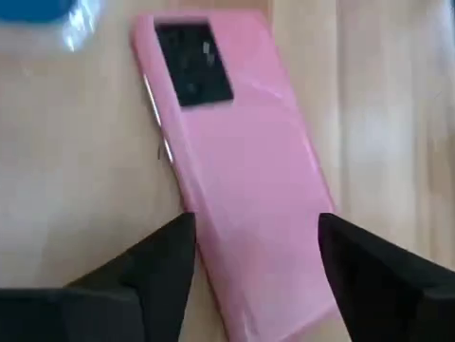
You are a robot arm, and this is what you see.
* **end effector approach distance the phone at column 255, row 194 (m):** 0.02
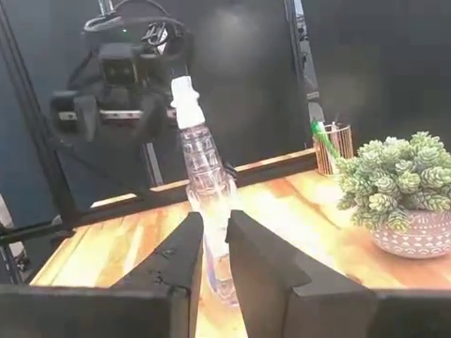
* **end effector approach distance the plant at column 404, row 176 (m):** 0.21
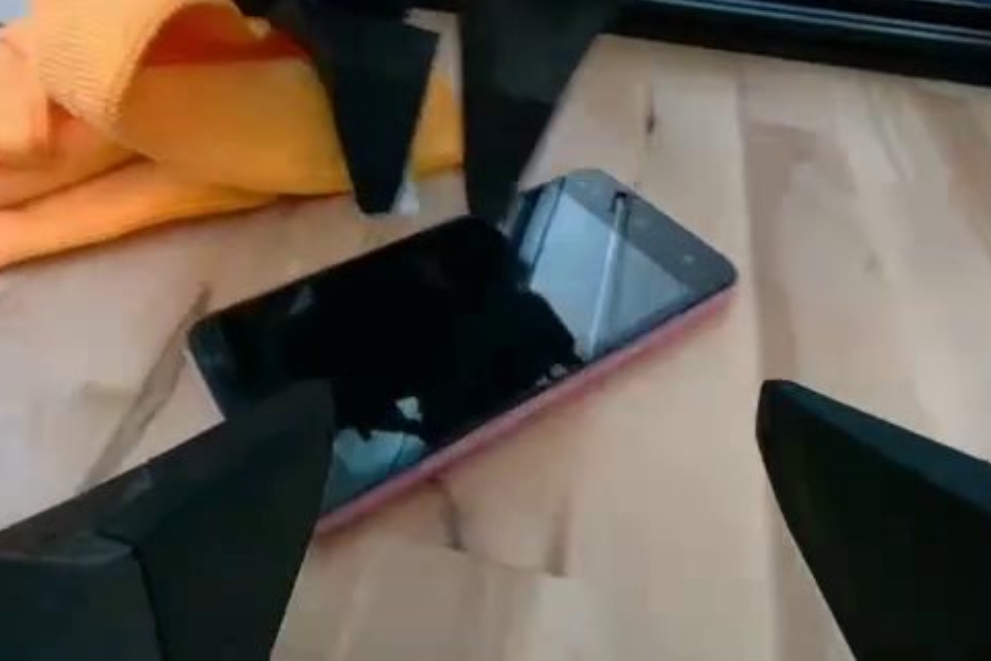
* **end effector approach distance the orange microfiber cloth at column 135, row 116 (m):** 0.10
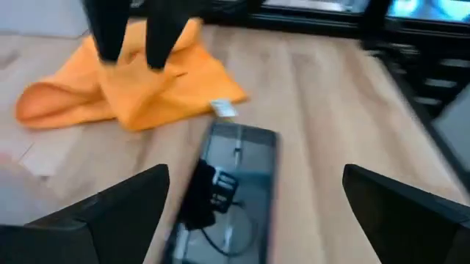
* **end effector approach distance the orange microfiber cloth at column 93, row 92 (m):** 0.14
